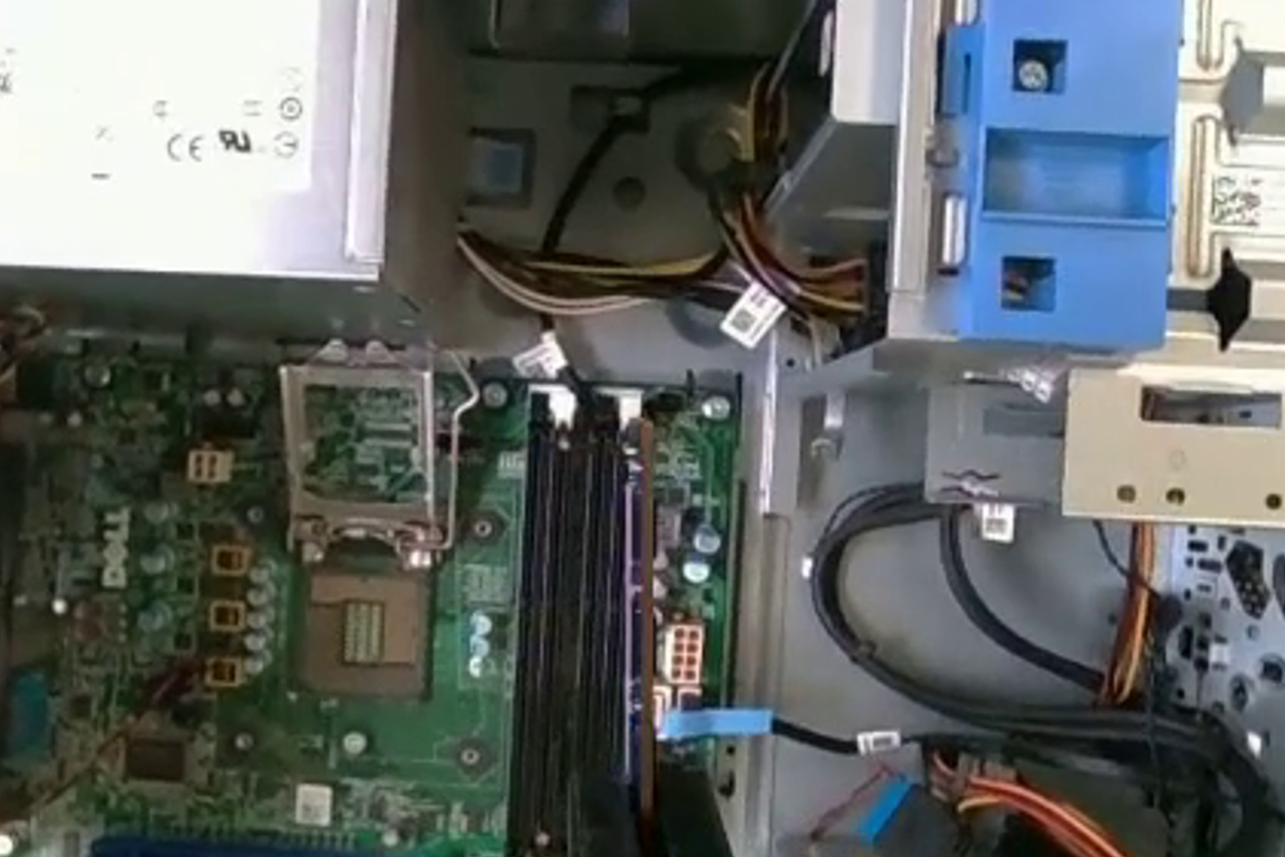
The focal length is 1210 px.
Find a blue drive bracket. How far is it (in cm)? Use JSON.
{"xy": [1060, 77], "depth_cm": 23.7}
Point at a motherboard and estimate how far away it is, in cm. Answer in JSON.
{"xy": [267, 718], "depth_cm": 39.6}
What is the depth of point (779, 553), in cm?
40.4
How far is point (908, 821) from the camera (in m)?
0.348
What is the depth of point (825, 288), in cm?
36.6
